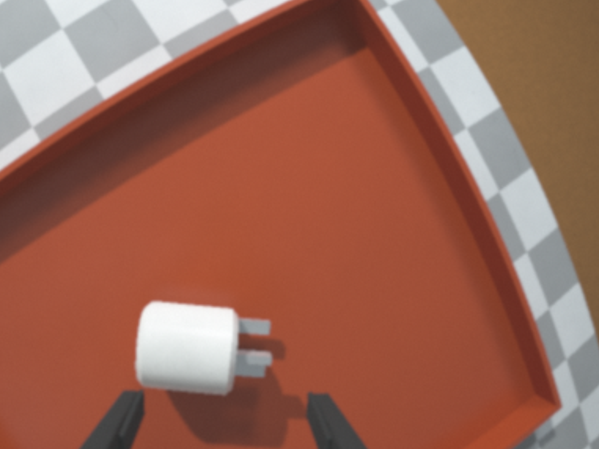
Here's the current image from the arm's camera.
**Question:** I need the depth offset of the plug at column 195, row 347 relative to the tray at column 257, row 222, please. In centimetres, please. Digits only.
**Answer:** -4.6

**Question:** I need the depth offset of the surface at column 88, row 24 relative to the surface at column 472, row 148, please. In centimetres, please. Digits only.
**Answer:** -3.7

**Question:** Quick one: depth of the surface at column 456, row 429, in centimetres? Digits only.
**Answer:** 25.7

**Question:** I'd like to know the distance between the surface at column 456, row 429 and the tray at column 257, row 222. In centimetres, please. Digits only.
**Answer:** 17.4

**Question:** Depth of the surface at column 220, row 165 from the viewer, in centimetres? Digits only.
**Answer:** 23.2

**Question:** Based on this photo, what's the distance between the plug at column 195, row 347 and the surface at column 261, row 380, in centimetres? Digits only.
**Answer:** 6.1

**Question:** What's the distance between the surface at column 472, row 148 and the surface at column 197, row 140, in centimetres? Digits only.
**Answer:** 15.5

